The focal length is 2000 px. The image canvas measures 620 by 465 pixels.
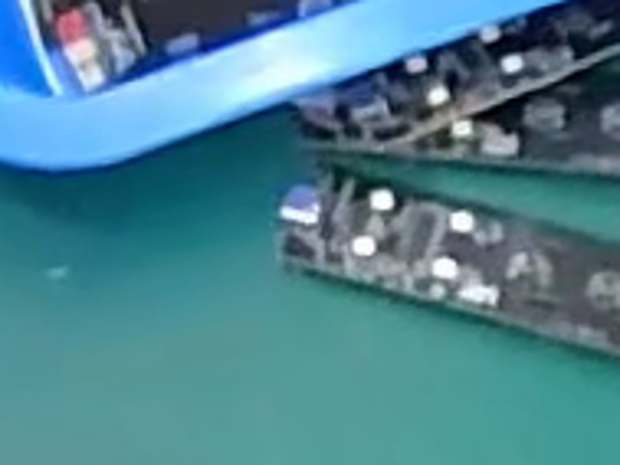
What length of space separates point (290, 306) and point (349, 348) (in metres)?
0.01

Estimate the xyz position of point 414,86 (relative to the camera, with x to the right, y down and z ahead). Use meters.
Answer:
(0.020, -0.028, 0.387)

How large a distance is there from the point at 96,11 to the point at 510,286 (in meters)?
0.10

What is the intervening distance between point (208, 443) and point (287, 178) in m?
0.05

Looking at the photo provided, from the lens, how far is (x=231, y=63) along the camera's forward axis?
366 millimetres

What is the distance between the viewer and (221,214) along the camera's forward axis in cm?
38.6

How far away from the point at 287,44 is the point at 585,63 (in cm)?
6.1

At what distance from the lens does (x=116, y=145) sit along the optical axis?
36.4cm

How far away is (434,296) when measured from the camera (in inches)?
14.83

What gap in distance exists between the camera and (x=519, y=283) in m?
0.38

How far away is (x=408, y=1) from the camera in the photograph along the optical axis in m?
0.37

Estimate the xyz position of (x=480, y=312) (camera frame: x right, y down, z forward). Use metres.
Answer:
(0.032, 0.015, 0.375)

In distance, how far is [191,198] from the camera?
1.280 feet

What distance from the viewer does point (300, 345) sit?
1.249ft

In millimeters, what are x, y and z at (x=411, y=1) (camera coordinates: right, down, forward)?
(19, -43, 368)

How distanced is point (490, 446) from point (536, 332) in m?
0.02

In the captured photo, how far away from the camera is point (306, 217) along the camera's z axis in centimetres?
38.3
